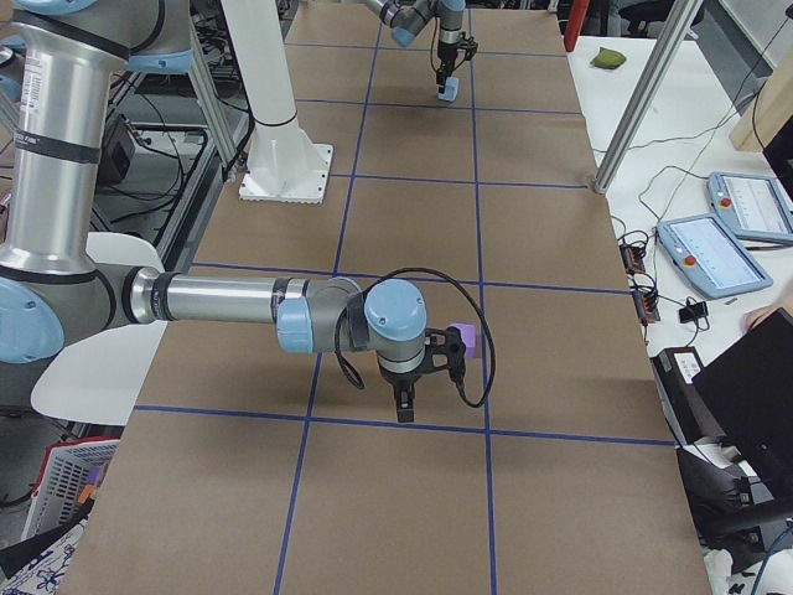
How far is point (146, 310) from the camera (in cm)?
72.1
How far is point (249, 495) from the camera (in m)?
0.929
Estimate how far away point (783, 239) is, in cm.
143.8
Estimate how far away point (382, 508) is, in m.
0.914
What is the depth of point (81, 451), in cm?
164.0
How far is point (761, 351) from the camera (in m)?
0.823
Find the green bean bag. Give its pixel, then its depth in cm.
(608, 58), 203.6 cm
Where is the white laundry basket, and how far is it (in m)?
(71, 471), 1.657 m
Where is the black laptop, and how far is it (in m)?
(747, 389), 0.868 m
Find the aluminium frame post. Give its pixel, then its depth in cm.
(679, 21), 101.7 cm
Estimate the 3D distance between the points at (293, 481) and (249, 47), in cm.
99.4
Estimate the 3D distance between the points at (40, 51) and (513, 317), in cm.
101.9
